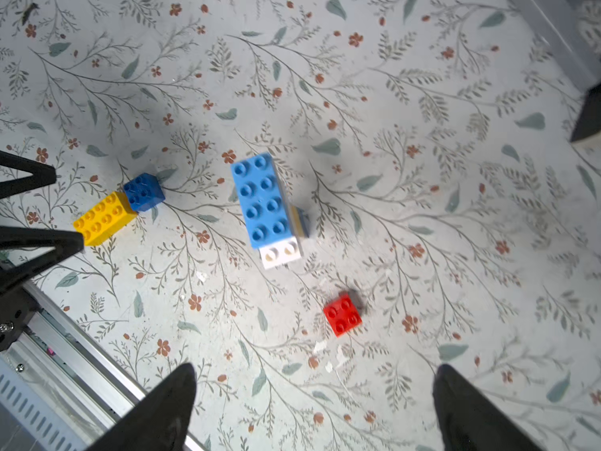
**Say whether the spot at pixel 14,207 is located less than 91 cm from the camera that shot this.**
yes

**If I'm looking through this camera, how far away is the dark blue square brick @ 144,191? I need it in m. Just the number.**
0.327

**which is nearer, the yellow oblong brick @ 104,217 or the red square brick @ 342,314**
red square brick

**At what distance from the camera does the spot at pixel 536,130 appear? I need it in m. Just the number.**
0.281

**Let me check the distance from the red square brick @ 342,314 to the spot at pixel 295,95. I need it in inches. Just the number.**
9.6

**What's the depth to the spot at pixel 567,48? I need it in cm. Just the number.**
26.9

